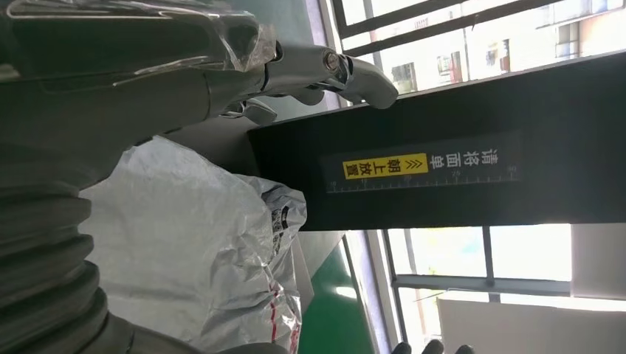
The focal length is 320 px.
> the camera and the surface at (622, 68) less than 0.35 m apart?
Yep.
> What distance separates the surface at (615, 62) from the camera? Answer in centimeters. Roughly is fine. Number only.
24
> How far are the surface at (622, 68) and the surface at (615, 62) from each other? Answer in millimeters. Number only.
7
